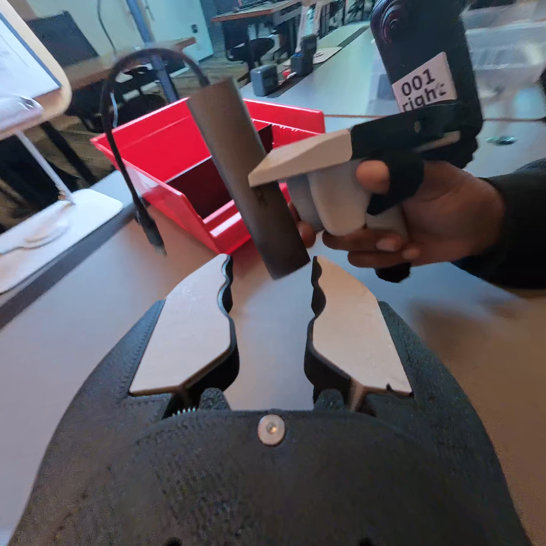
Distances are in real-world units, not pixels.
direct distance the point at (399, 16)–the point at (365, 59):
861 millimetres
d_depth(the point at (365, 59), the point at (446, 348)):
574 millimetres
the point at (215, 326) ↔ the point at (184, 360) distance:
15 millimetres
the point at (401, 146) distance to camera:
124 millimetres
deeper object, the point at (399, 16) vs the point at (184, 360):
the point at (399, 16)
